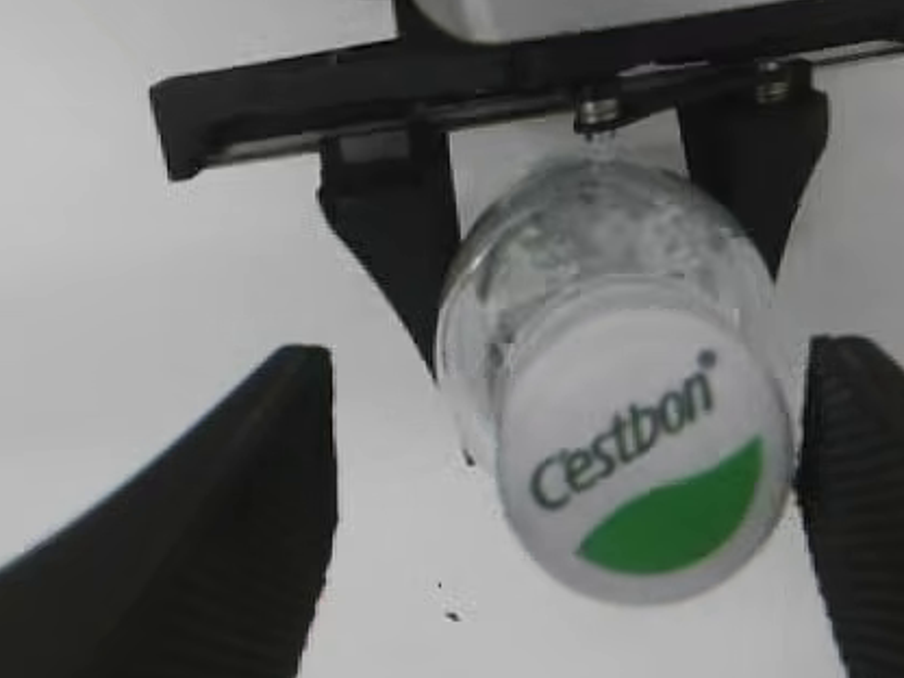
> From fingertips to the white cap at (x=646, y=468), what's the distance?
15 mm
